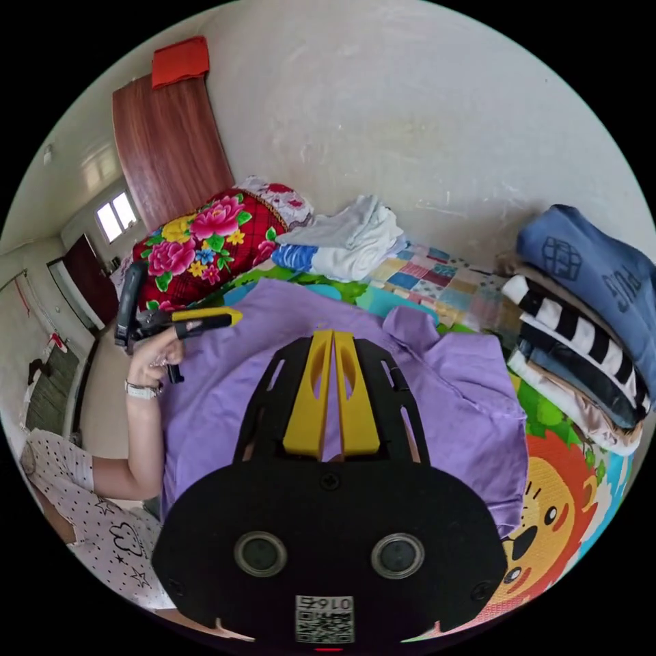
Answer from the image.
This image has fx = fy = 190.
Question: in the picture how much farther away pixel (x=210, y=240) is than pixel (x=468, y=432)
Answer: Around 49 cm.

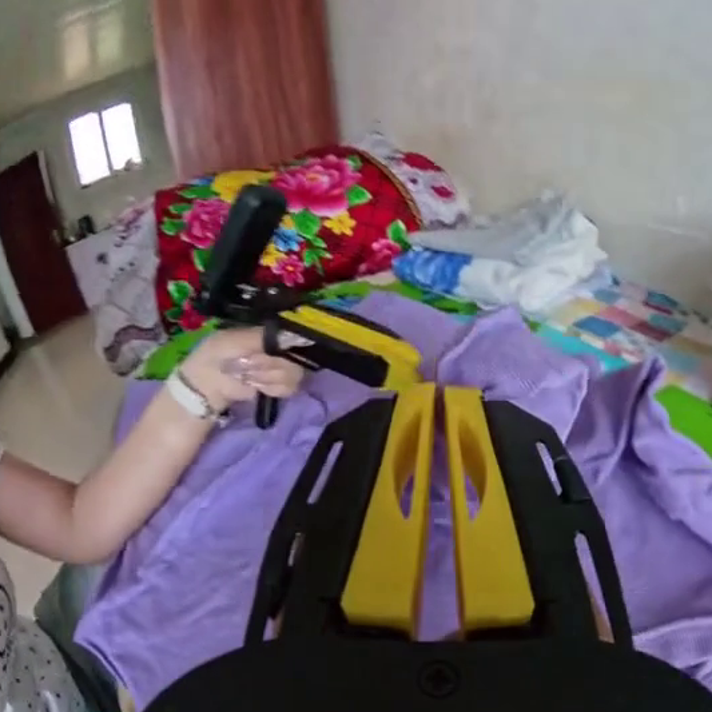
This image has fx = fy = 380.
Question: in the picture how much farther away pixel (x=506, y=124) is than pixel (x=112, y=500)
Answer: Around 52 cm.

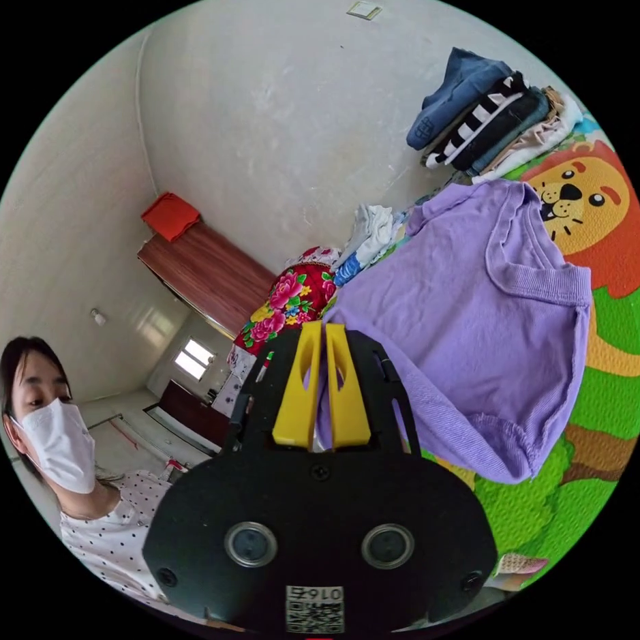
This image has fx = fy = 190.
Question: in the picture how much farther away pixel (x=165, y=423) is than pixel (x=335, y=163)
Answer: Around 252 cm.

